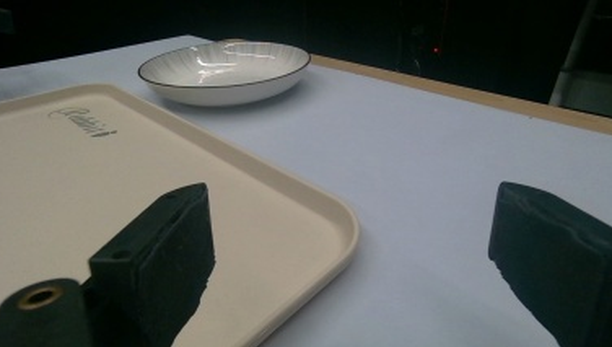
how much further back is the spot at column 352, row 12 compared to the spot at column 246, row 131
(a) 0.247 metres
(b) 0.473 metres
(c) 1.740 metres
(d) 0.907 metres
d
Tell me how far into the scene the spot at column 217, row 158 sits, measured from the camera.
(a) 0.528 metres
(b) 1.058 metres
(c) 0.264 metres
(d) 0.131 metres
c
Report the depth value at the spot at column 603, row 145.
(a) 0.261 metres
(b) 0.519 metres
a
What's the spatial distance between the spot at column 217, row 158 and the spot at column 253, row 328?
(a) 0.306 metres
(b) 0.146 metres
b
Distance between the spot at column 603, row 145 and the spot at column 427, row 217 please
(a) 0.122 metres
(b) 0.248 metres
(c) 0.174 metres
c
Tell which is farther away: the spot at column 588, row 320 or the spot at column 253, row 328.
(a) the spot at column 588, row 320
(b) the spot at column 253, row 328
b
